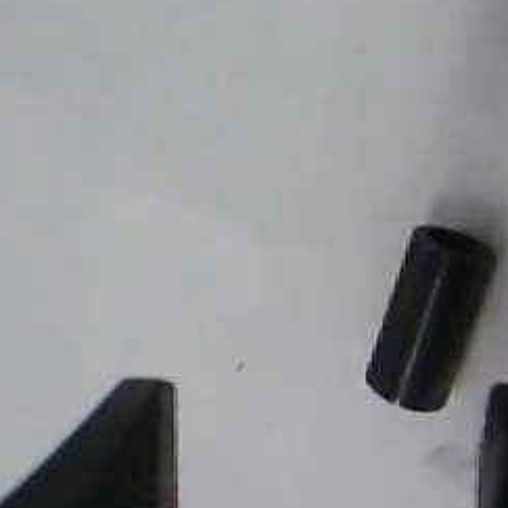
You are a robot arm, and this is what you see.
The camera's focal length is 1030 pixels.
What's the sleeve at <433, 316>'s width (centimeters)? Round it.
~2 cm
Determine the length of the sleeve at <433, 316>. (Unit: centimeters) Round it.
~4 cm
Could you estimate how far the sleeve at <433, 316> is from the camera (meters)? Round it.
~0.20 m
